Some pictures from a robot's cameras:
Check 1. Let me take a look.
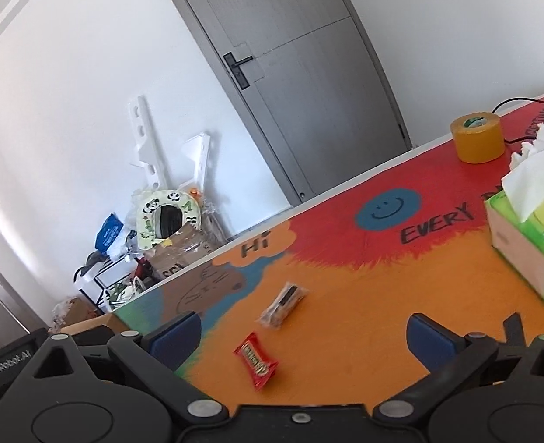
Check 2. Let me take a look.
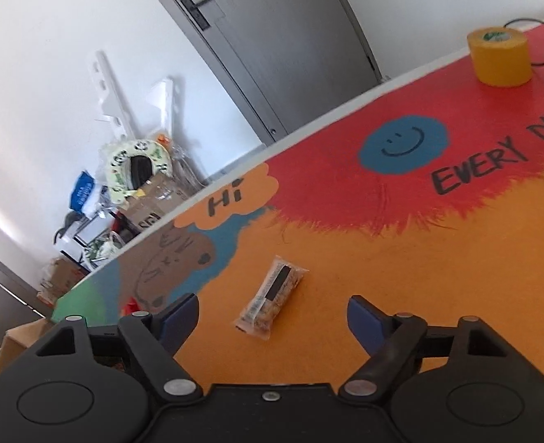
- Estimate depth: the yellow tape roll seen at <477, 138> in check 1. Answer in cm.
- The camera is 36.8 cm from the yellow tape roll seen at <477, 138> in check 1.
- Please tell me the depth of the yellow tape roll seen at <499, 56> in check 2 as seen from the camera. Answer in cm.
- About 22.0 cm.
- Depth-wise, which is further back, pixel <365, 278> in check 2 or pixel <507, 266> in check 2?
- Pixel <365, 278> in check 2 is the farther one.
